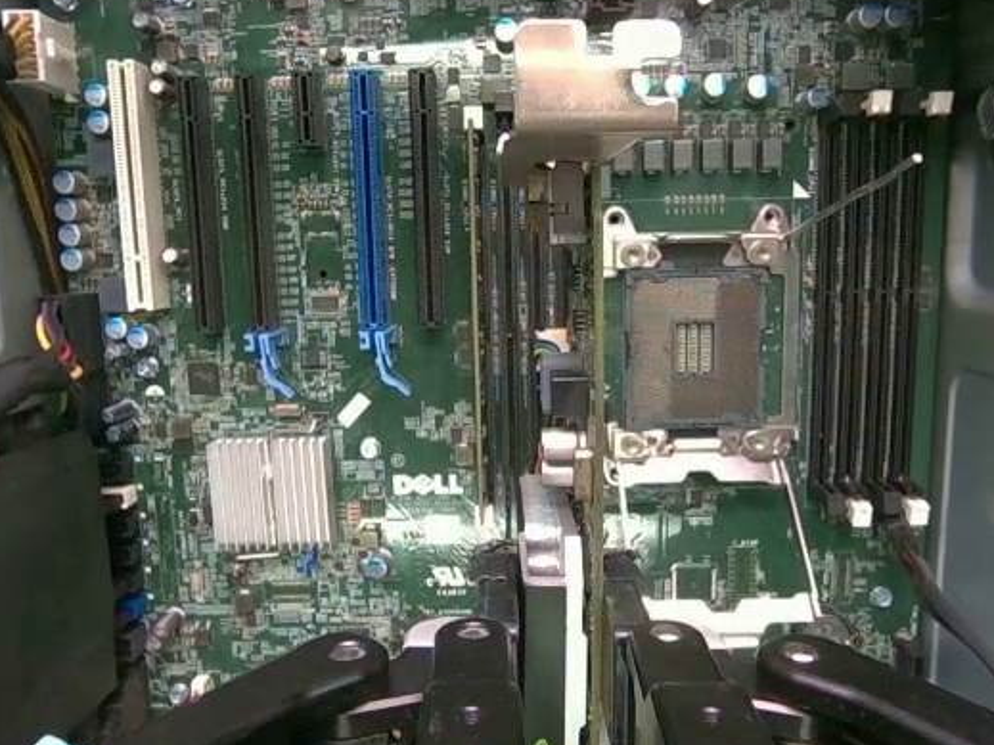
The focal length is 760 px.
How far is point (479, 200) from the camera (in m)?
0.268
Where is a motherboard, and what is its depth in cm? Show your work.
Location: (378, 320)
Edge pixels: (105, 320), (939, 265)
Size in pixels = sqrt((939 - 105)^2 + (320 - 265)^2) = 836 px
Real size ≈ 30.3 cm
Distance from the camera = focal length * real size / size in pixels = 760 * 30.3 / 836 = 27.5 cm
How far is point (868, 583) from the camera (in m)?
0.289
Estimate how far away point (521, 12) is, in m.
0.262
